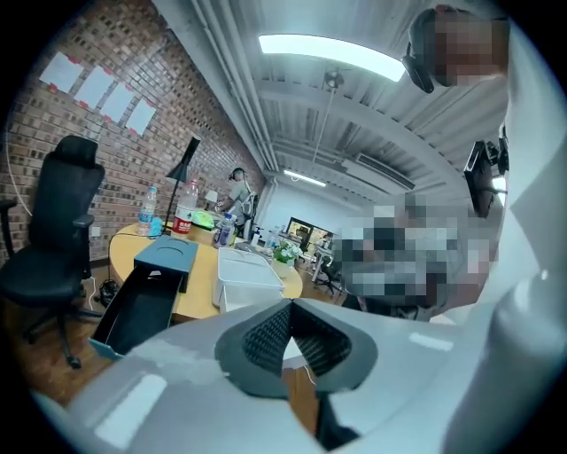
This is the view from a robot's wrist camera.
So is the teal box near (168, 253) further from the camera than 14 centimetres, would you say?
yes

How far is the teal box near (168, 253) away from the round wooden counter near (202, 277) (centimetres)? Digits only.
14

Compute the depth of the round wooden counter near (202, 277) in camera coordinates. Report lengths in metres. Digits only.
0.39

